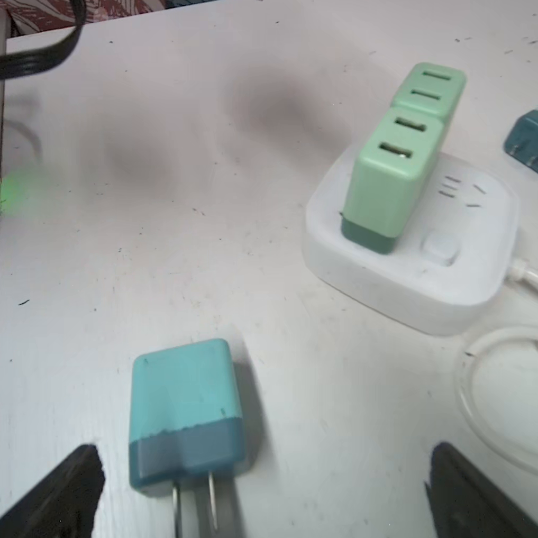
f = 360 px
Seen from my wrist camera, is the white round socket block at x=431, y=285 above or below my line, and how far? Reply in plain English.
Estimate: 6 millimeters up.
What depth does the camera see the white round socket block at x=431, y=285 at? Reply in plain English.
Its depth is about 157 millimeters.
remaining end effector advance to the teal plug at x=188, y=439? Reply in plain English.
Still 24 millimeters.
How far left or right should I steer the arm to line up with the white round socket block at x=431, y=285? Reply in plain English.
Close to 75 millimeters right.
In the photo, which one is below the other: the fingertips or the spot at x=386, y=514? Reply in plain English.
The spot at x=386, y=514 appears below the fingertips in the photo.
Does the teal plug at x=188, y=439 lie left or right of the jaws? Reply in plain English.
My answer: left.
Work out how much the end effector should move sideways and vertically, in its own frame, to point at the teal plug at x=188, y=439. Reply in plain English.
Go 26 millimeters left and 23 millimeters down.
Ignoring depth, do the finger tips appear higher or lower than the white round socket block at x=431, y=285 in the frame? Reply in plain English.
In the frame, the finger tips appear lower than the white round socket block at x=431, y=285.
